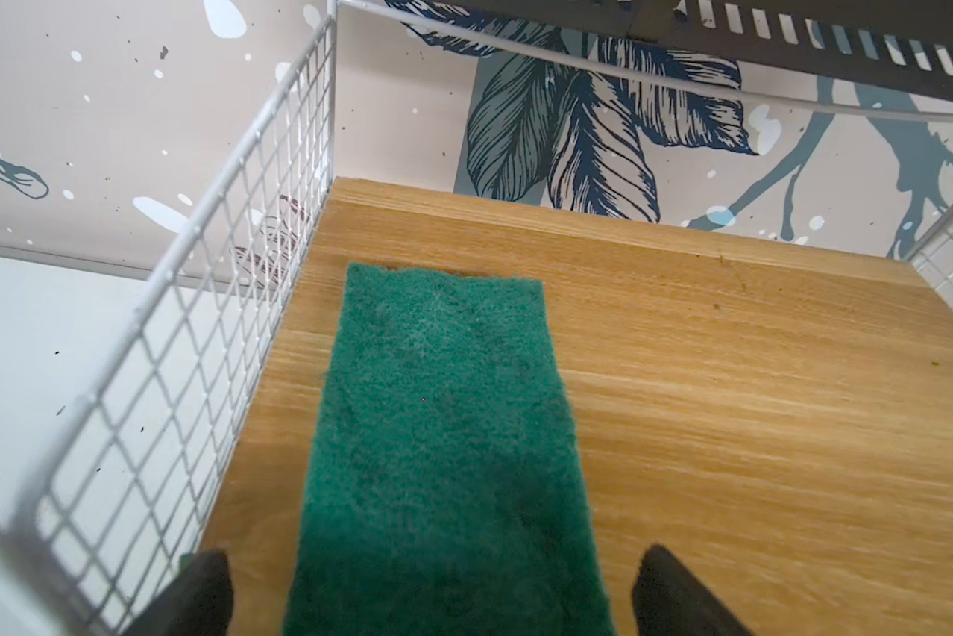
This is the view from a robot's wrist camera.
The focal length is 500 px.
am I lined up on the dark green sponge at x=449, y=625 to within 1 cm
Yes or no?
no
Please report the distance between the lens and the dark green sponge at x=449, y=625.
10.5 cm
